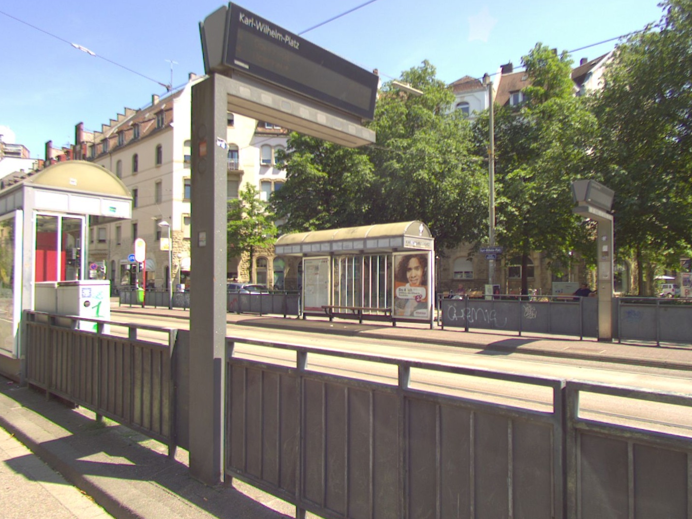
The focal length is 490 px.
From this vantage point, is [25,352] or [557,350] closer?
[25,352]

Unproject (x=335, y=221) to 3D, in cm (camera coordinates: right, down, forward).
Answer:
(-60, -200, 2688)

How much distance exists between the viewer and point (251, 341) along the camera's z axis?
483 inches

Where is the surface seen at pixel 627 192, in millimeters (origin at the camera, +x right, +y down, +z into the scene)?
(10270, -2387, 17757)

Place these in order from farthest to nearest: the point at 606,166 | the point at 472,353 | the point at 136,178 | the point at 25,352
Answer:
the point at 136,178, the point at 606,166, the point at 472,353, the point at 25,352

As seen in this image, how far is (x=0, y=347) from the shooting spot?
6.60 meters

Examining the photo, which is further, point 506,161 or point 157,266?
point 157,266

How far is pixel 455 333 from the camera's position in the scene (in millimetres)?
12270

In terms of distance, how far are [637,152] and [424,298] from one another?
36.3 ft

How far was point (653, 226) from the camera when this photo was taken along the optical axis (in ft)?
59.4

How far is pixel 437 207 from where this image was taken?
23192 mm

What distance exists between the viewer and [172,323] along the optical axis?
17947 mm

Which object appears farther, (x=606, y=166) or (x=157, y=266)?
(x=157, y=266)

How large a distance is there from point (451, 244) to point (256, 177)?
22.7 meters

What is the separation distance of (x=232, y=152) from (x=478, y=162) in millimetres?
21087

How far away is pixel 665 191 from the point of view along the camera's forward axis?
56.4 feet

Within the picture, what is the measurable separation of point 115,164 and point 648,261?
50608mm

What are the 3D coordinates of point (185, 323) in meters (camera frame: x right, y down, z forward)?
(-5.93, 2.29, 17.93)

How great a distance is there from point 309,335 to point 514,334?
5386mm

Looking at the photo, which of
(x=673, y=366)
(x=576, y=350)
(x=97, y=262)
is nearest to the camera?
(x=673, y=366)

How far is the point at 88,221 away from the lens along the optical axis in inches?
277

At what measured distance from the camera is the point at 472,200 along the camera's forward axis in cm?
2358

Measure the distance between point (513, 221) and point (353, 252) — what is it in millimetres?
12354
